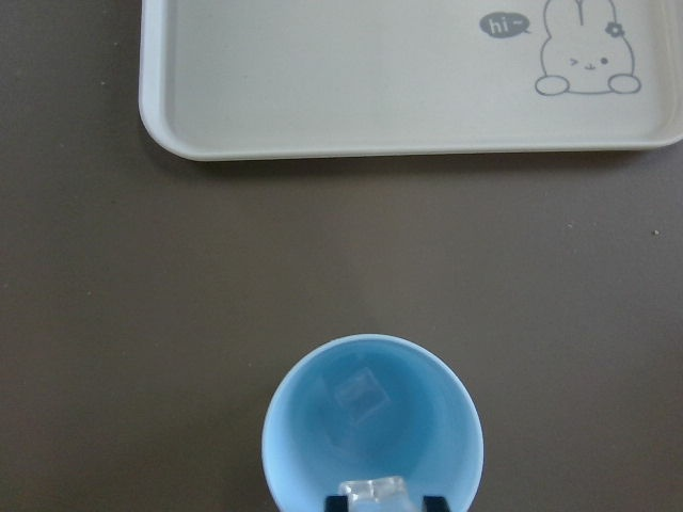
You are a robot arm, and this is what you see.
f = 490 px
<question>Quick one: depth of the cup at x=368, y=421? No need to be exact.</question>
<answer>0.25 m.</answer>
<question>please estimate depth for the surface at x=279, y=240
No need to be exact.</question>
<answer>0.27 m.</answer>
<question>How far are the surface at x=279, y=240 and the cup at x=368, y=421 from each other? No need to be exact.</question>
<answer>0.10 m.</answer>
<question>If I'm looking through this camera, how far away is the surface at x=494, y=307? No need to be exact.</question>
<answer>0.26 m.</answer>
